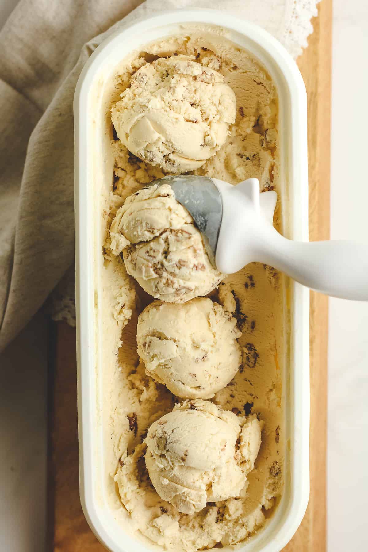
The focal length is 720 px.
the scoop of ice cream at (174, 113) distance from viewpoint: 33 cm
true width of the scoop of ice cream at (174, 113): 6 cm
